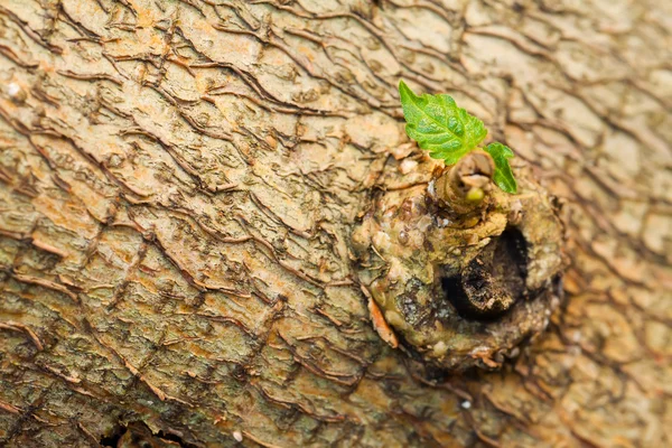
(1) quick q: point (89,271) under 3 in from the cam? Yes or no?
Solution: no
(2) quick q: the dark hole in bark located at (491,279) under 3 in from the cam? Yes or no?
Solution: no
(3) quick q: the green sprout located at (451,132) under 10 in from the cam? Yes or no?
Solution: yes
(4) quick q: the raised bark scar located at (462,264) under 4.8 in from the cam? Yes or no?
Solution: no
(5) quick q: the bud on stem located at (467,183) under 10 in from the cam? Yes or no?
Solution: yes
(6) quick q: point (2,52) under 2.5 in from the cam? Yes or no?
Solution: no
